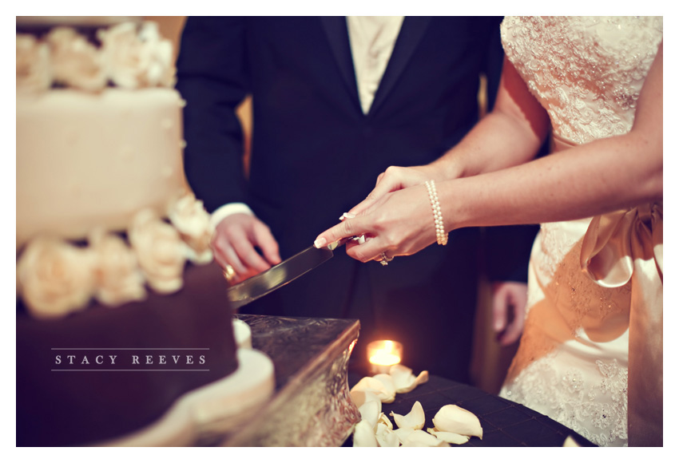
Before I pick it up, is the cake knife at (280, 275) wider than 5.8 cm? No.
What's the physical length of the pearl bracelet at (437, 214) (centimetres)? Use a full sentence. Based on the photo, the length of the pearl bracelet at (437, 214) is estimated at 7.7 cm.
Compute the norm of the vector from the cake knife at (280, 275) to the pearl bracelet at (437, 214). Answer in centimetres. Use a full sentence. A straight line from the cake knife at (280, 275) to the pearl bracelet at (437, 214) would be 19.8 cm long.
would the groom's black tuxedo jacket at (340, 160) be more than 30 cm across Yes.
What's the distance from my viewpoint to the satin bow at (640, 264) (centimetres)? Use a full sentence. From the viewpoint of this photo, the satin bow at (640, 264) is 76.8 cm away.
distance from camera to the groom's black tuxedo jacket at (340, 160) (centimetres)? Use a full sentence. Measured from the camera, the groom's black tuxedo jacket at (340, 160) is 99.8 cm away.
